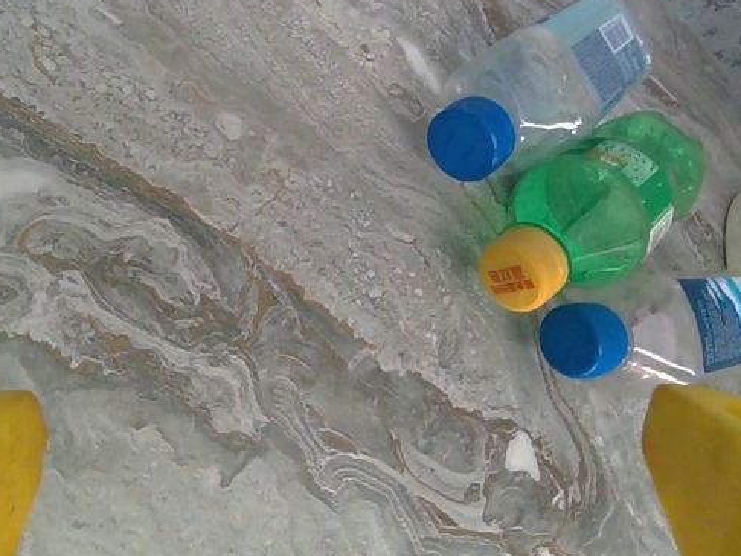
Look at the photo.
Is the blue cap seen at [584, 340] left or right of the gripper, and by how much? Answer in centimeters. right by 9.7
Would you say the orange cap seen at [525, 268] is less than 8.4cm from the gripper's fingertips? No.
Checking: how far is the blue cap seen at [584, 340] from my camera right now? Answer in centimeters. 23.6
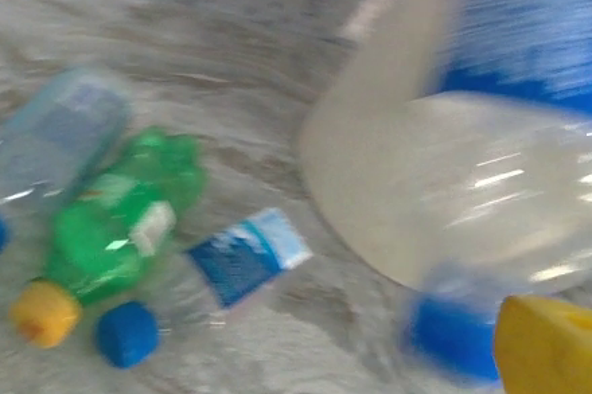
Is the blue cap seen at [128, 334] left or right of the gripper, and by how much? Answer in centimeters. left by 5.0
Would you say the orange cap seen at [46, 313] is less than 30cm from the gripper's fingertips? Yes.
Checking: how far is the blue cap seen at [128, 334] from my camera right now? Answer in centimeters. 26.6
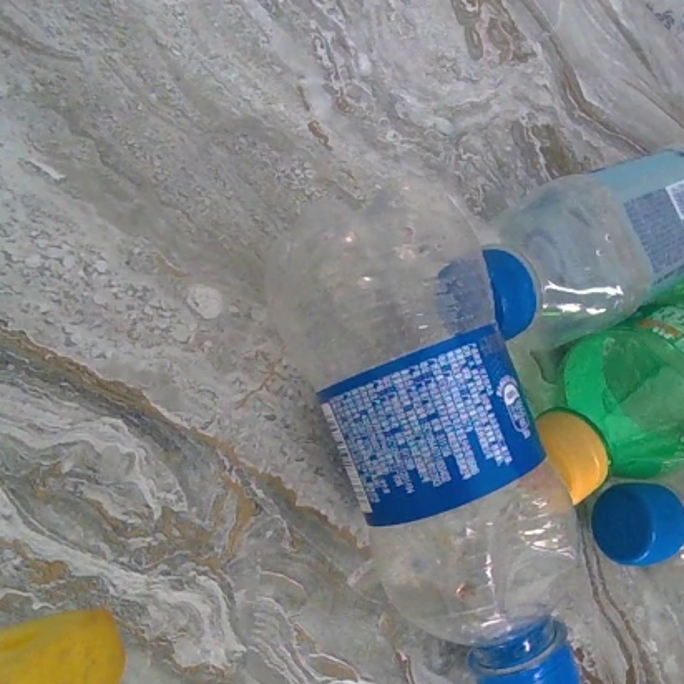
Is the green bottle seen at [659, 374] left or right of the gripper, and by how much? Answer in centimeters. right by 7.6
Would you say the blue-label bottle seen at [435, 482] is less than 3cm from the gripper's fingertips? No.
Checking: how far is the green bottle seen at [659, 374] from my camera right now? Answer in centimeters. 23.0
